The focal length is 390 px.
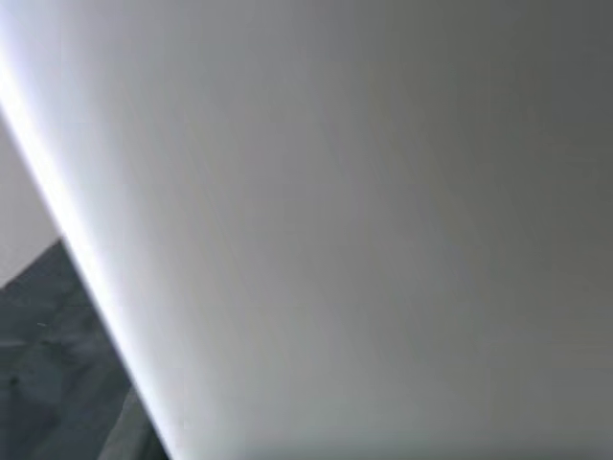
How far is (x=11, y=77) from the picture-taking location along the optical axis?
0.070 metres

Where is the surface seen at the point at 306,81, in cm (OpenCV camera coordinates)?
(-0.1, -2.3, 6.2)

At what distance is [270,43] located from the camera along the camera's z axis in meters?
0.060

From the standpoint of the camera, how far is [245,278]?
0.256 feet

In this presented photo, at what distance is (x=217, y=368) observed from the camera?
0.287 ft

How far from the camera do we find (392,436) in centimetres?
8.9

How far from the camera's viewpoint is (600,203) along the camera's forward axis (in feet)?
0.202

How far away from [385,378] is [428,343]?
0.041 feet

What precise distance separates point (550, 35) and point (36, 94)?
8.5 cm

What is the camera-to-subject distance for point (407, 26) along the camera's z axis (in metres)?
0.057

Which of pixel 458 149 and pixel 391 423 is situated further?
pixel 391 423

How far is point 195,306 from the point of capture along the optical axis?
8.2cm

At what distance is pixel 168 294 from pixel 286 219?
3.2 centimetres

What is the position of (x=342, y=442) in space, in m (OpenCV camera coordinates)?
(0.008, 0.050, 0.091)

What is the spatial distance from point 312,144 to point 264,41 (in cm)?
1.7

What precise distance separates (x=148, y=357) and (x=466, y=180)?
0.077 metres

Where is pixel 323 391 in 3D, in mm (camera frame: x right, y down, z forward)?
(3, 36, 87)

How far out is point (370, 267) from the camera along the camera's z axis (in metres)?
0.073
